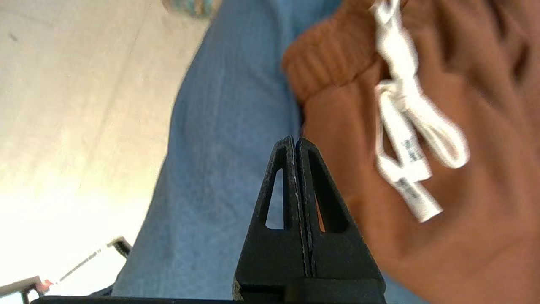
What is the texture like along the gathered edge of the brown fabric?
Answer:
It looks bunched and ribbed, with small folds.
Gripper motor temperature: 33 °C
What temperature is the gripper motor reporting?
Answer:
The gripper motor is reporting 33 °C.
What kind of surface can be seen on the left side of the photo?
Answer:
It is a pale, light-coloured surface that looks a bit like wood.
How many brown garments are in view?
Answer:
There is one brown garment.
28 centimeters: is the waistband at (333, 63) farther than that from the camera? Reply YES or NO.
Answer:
NO
